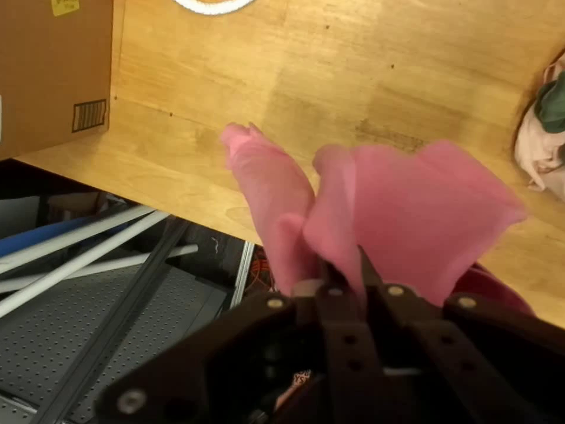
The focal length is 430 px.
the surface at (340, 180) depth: 6.6 in
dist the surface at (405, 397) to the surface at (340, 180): 3.6 in
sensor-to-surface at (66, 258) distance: 48.9 in
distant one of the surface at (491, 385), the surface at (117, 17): the surface at (117, 17)
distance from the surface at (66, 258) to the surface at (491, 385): 52.9 in
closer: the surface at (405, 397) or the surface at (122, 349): the surface at (405, 397)
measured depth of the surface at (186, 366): 3.7 in
